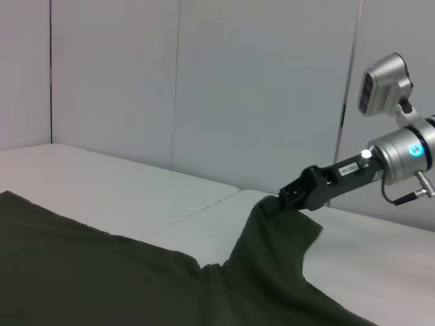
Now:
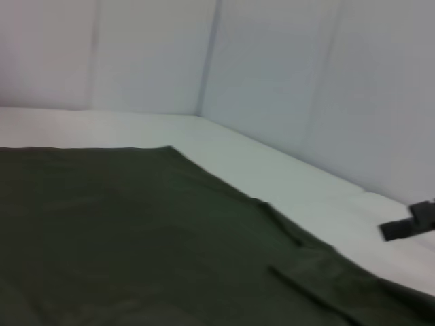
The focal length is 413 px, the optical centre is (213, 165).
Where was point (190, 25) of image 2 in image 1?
[15, 43]
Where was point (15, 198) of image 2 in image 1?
out of view
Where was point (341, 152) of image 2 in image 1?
[210, 154]
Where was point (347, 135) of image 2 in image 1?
[212, 135]
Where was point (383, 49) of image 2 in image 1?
[226, 42]
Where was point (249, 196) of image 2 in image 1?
[110, 234]
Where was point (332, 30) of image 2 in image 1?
[172, 28]
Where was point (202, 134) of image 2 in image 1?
[55, 164]
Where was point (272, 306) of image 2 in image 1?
out of view
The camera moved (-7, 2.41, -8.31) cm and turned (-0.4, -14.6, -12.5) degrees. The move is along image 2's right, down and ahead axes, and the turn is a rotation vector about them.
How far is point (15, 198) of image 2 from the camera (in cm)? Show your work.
Same point in image 1: out of view, so can't triangulate
Depth: about 51.3 cm
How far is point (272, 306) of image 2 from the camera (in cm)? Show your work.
Same point in image 1: out of view, so can't triangulate
Depth: about 41.7 cm
